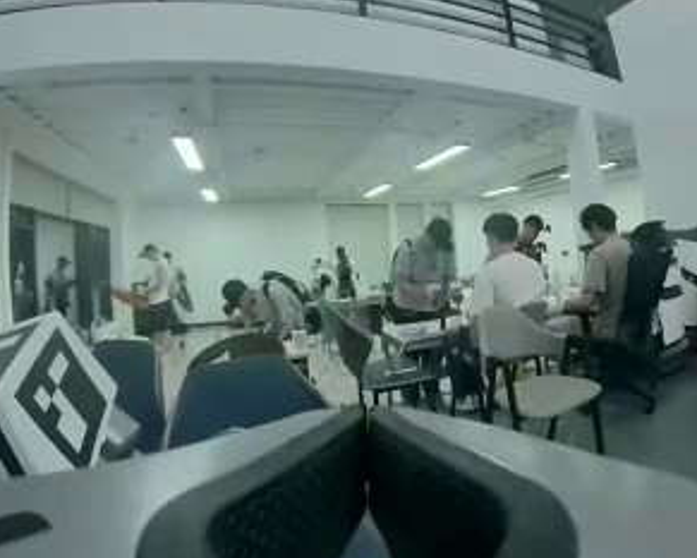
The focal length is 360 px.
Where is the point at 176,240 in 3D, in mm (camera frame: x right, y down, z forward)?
(-3055, -622, 6066)

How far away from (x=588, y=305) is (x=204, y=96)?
11.397 feet

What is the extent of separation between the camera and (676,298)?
2.429 meters

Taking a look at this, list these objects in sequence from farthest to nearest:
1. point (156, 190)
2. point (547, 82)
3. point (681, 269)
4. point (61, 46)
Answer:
1. point (156, 190)
2. point (547, 82)
3. point (681, 269)
4. point (61, 46)

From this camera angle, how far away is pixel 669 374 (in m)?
2.338

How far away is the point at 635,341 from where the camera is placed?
2.024 metres

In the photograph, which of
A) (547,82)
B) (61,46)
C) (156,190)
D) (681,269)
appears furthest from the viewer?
(156,190)

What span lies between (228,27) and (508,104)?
276.6 cm

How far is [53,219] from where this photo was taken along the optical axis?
4267 millimetres

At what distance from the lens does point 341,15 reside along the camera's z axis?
2.373m

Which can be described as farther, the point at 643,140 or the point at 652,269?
the point at 643,140

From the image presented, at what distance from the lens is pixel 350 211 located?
6.910 metres

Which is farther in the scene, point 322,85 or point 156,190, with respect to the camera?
point 156,190

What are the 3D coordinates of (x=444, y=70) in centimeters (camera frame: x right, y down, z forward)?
(81.0, -175.3, 267.5)

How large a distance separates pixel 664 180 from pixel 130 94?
570.3 cm

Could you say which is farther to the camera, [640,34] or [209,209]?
[209,209]

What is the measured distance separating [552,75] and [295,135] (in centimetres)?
314.4

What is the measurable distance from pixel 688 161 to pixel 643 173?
59.4 centimetres

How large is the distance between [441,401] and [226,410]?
2.216 meters

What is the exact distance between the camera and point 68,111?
9.954ft

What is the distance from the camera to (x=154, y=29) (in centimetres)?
201.6

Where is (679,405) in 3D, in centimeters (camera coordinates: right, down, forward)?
(222.1, 94.9, 189.9)

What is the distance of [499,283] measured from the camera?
1934 mm
